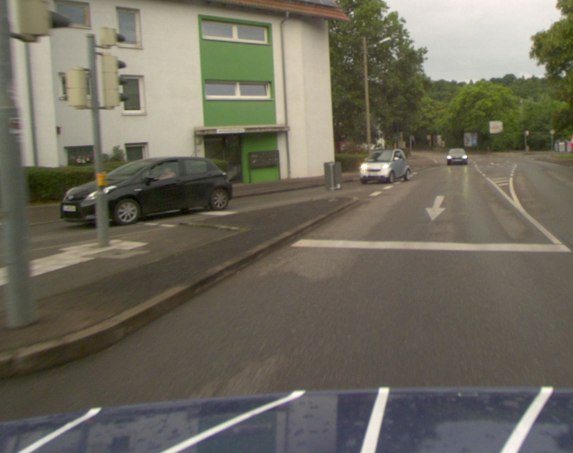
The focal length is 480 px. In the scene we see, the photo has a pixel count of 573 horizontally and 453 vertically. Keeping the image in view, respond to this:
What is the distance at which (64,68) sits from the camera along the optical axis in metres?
19.3

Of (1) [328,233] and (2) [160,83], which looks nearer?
(1) [328,233]

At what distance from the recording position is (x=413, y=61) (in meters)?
39.3

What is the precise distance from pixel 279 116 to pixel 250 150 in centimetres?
226

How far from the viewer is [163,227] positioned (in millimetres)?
11685

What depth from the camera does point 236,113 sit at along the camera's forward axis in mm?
22941

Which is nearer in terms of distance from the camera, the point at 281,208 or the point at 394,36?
the point at 281,208

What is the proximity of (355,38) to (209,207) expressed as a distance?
28573 millimetres

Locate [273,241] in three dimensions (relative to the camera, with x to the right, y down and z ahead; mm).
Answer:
(-153, 225, 8117)

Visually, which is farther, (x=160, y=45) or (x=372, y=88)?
(x=372, y=88)

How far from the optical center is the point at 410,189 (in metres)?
17.4

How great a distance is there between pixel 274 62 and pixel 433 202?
13567mm

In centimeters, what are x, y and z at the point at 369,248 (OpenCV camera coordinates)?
(139, 36, 789)

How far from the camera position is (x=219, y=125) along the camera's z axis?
891 inches

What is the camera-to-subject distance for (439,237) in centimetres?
829

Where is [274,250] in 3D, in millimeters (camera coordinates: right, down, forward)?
(-130, 344, 7438)

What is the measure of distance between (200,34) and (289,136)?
6.31 metres

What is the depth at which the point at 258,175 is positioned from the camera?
24.0 meters

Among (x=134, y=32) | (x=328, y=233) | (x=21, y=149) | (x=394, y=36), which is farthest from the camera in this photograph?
(x=394, y=36)

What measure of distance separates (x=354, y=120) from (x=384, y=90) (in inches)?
257

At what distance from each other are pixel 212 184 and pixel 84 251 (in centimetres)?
458

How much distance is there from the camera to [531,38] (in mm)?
29781

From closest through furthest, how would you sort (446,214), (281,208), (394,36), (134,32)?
(446,214), (281,208), (134,32), (394,36)
